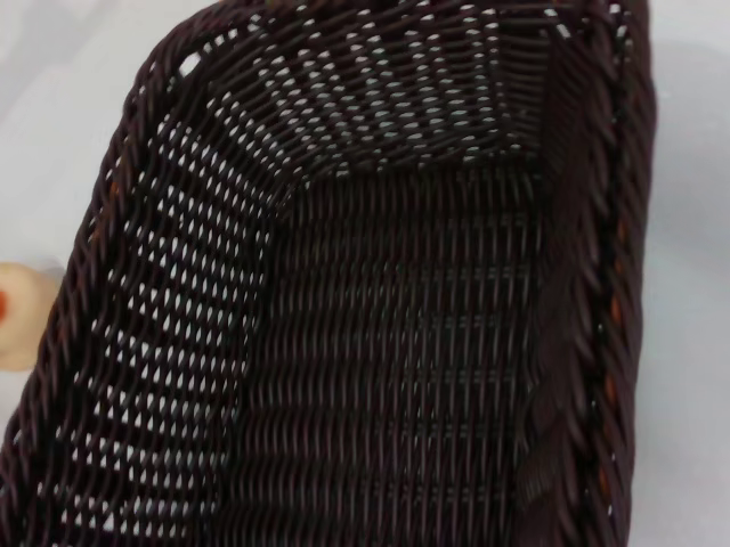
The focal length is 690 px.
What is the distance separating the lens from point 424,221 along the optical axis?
0.363 meters

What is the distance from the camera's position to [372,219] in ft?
1.231

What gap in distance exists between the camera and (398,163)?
377 millimetres

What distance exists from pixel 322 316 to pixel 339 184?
0.078 meters

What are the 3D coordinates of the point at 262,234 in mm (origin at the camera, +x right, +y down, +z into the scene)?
(-61, -23, 384)

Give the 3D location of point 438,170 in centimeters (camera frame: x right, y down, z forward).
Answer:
(3.5, -5.6, 37.0)

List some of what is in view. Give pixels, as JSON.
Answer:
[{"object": "empty basket", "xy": [388, 343]}]

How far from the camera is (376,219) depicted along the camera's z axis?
37.4cm

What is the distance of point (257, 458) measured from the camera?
0.349 meters

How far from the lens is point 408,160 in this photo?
37.4cm

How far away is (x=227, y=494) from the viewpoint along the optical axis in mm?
350

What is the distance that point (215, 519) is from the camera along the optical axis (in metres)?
0.346
